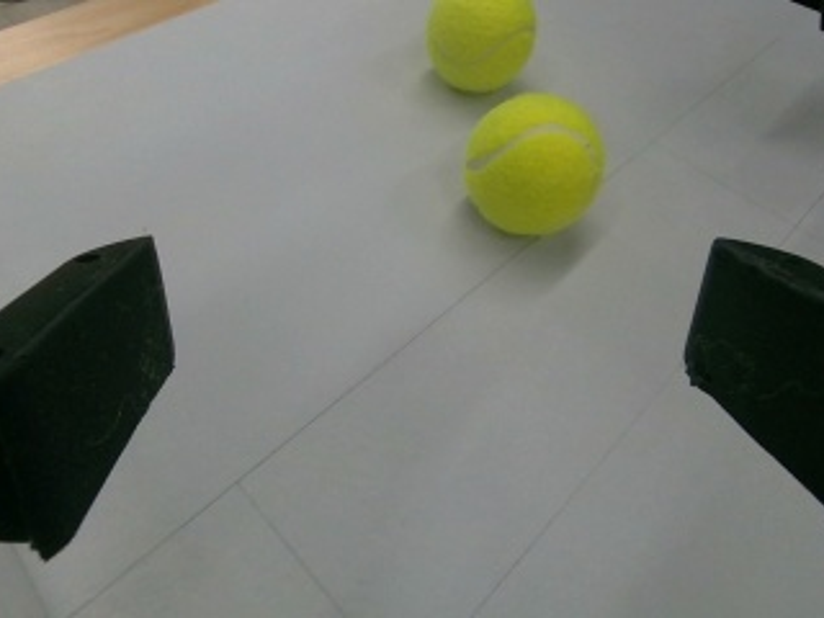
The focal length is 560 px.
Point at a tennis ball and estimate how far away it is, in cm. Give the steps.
Location: (536, 153)
Endpoints: (534, 93), (534, 233)
Span in pixels = 233 - 93 = 140 px
Real span: about 6.3 cm
Depth = focal length * real span / span in pixels = 560 * 6.3 / 140 = 25.2 cm
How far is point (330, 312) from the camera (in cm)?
25.7
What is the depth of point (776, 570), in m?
0.21
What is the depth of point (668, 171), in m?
0.33
